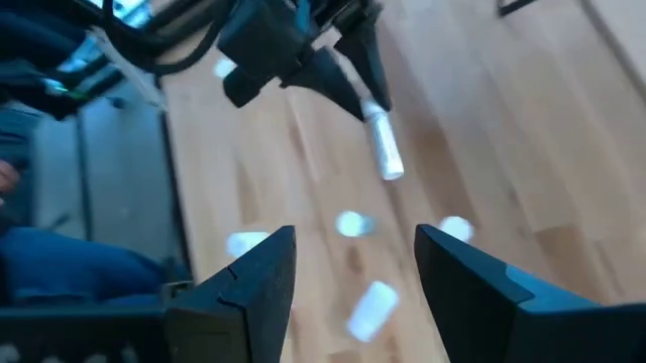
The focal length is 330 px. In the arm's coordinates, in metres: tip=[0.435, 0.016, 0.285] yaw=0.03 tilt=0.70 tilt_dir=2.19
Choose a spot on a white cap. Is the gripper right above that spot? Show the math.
White cap: pixel (378, 304)
Spot straight below the gripper: (449, 247)
Offset right in the picture ≈ -0.080 m
Offset up in the picture ≈ -0.063 m
Picture right, in the arm's axes = (cos(yaw), sin(yaw)) = (cos(0.03), sin(0.03)) = (1.000, 0.030)
Picture up, in the arm's axes = (-sin(yaw), cos(yaw)) = (-0.030, 1.000)
Move = offset right * picture right + offset up * picture up = -0.080 * (1.000, 0.030) + (-0.063) * (-0.030, 1.000) = (-0.078, -0.065) m
Goal = tip + move = (0.435, 0.016) + (-0.078, -0.065) = (0.357, -0.049) m
Distance to move = sqrt((-0.078)^2 + (-0.065)^2) = 0.102 m
Lined up (within 0.02 m)? 0.102 >= 0.02, so no
